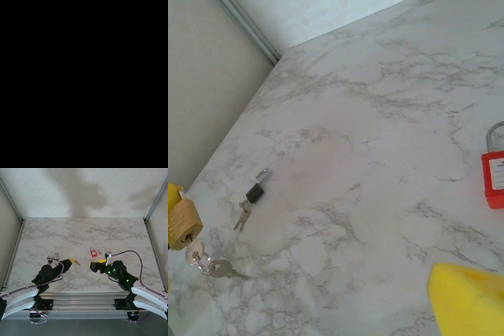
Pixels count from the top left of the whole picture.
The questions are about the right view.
Q1. What's the distance from the claw tips to the black padlock at [254, 194]? (in cm) Roughly is fine. Write numbers in words.
A1. Thirty-six centimetres.

Q2. Along the gripper's forward direction, how far do the fingertips have left to the key at [195, 249]? (in cm) Roughly is fine. Write numbers in words.
A2. Six centimetres.

Q3. how far forward along the gripper's axis is the brass padlock at [184, 222] relative to the finger tips
(in cm) Roughly is fine. Write numbers in words.
A3. Seven centimetres.

Q4. In the left-right direction, how far is the key at [195, 249] from the fingers? (in cm) Roughly is fine. Write numbers in words.
A4. Left: six centimetres.

Q5. My fingers vs the brass padlock at [184, 222]: how far apart, left to right? (in cm) Roughly is fine. Write numbers in words.
A5. Left: seven centimetres.

